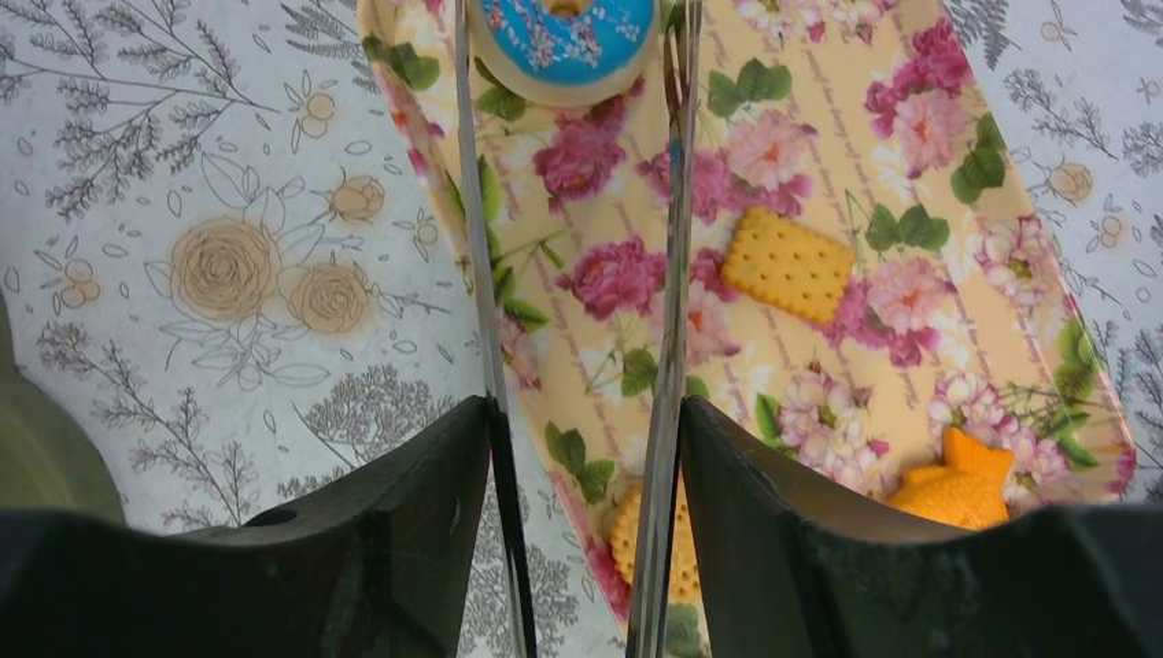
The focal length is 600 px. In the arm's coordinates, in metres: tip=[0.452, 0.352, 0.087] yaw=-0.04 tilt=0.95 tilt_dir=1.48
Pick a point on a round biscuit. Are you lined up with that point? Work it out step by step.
Round biscuit: at (620, 542)
Spot straight below the gripper: (570, 398)
Offset right in the image ≈ 0.017 m
Offset up in the image ≈ -0.051 m
Image right, in the arm's axes = (cos(yaw), sin(yaw)) = (cos(-0.04), sin(-0.04)) = (0.999, -0.040)
Image up, in the arm's axes = (-sin(yaw), cos(yaw)) = (0.040, 0.999)
Move = offset right · image right + offset up · image up = 0.017 · (0.999, -0.040) + (-0.051) · (0.040, 0.999) = (0.015, -0.052) m
New position = tip + move = (0.452, 0.352) + (0.015, -0.052) = (0.467, 0.300) m
Length of the move = √(0.015² + (-0.052)²) = 0.054 m
Lined up (within 0.02 m)? 0.054 ≥ 0.02, so no
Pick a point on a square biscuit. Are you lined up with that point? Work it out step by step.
Square biscuit: at (787, 263)
Spot straight below the gripper: (570, 398)
Offset right in the image ≈ 0.081 m
Offset up in the image ≈ 0.051 m
Image right, in the arm's axes = (cos(yaw), sin(yaw)) = (cos(-0.04), sin(-0.04)) = (0.999, -0.040)
Image up, in the arm's axes = (-sin(yaw), cos(yaw)) = (0.040, 0.999)
Move = offset right · image right + offset up · image up = 0.081 · (0.999, -0.040) + 0.051 · (0.040, 0.999) = (0.083, 0.048) m
New position = tip + move = (0.452, 0.352) + (0.083, 0.048) = (0.535, 0.400) m
Length of the move = √(0.083² + 0.048²) = 0.096 m
Lined up (within 0.02 m)? 0.096 ≥ 0.02, so no
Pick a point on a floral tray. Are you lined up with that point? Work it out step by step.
Floral tray: at (852, 110)
Spot straight below the gripper: (570, 398)
Offset right in the image ≈ 0.112 m
Offset up in the image ≈ 0.116 m
Image right, in the arm's axes = (cos(yaw), sin(yaw)) = (cos(-0.04), sin(-0.04)) = (0.999, -0.040)
Image up, in the arm's axes = (-sin(yaw), cos(yaw)) = (0.040, 0.999)
Move = offset right · image right + offset up · image up = 0.112 · (0.999, -0.040) + 0.116 · (0.040, 0.999) = (0.117, 0.111) m
New position = tip + move = (0.452, 0.352) + (0.117, 0.111) = (0.569, 0.463) m
Length of the move = √(0.117² + 0.111²) = 0.161 m
Lined up (within 0.02 m)? 0.161 ≥ 0.02, so no
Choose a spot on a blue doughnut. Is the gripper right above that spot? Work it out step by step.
Blue doughnut: at (562, 34)
Spot straight below the gripper: (570, 398)
Offset right in the image ≈ -0.005 m
Offset up in the image ≈ 0.124 m
Image right, in the arm's axes = (cos(yaw), sin(yaw)) = (cos(-0.04), sin(-0.04)) = (0.999, -0.040)
Image up, in the arm's axes = (-sin(yaw), cos(yaw)) = (0.040, 0.999)
Move = offset right · image right + offset up · image up = -0.005 · (0.999, -0.040) + 0.124 · (0.040, 0.999) = (0.000, 0.124) m
New position = tip + move = (0.452, 0.352) + (0.000, 0.124) = (0.452, 0.476) m
Length of the move = √(0.000² + 0.124²) = 0.124 m
Lined up (within 0.02 m)? 0.124 ≥ 0.02, so no
